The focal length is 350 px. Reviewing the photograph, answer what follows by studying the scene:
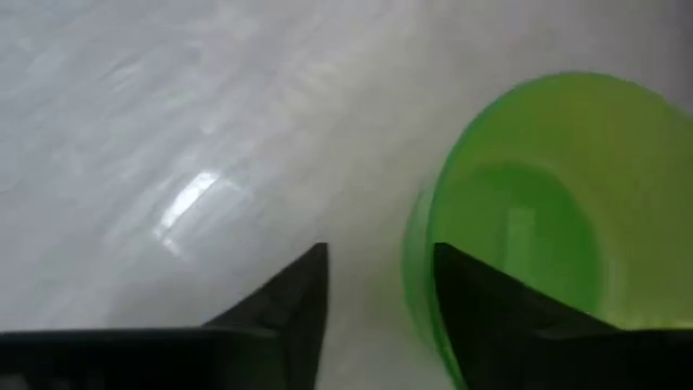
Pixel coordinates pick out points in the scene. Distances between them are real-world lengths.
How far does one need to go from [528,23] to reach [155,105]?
18.3 cm

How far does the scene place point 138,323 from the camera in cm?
11.7

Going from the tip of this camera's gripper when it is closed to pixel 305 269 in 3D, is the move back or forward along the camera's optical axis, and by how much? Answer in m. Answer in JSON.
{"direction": "back", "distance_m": 0.024}

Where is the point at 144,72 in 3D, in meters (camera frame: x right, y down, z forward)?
(-0.077, -0.047, 0.130)

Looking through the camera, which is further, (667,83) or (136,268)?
(667,83)

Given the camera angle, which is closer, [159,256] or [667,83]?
[159,256]

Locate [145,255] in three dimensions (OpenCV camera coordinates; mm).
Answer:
(-71, 19, 121)

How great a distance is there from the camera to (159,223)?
4.85 inches

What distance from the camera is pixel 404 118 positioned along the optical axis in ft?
0.506

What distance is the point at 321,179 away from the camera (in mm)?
141

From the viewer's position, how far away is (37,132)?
11.8cm

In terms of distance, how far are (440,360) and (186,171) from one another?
0.405 feet

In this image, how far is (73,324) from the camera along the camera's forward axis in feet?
0.369

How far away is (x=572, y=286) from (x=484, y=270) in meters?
0.090

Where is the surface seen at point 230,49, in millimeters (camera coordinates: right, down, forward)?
(-48, -60, 139)

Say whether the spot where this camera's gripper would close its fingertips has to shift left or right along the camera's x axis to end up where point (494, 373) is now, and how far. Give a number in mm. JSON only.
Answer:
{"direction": "right", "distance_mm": 19}

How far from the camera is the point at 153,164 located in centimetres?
12.6

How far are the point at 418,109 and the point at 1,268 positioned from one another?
16.0cm

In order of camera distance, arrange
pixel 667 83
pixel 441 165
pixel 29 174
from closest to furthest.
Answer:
pixel 29 174 < pixel 441 165 < pixel 667 83

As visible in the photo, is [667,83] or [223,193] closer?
[223,193]

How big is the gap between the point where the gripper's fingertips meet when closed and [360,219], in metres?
0.035

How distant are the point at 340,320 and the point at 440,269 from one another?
5.3cm

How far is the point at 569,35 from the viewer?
18.7 centimetres

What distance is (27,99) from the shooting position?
0.389ft

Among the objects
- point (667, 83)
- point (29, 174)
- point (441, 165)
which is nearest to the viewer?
point (29, 174)

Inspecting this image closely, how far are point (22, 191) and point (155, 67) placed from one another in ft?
0.199

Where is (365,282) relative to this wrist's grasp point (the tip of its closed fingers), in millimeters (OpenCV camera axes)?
(-4, 14, 29)
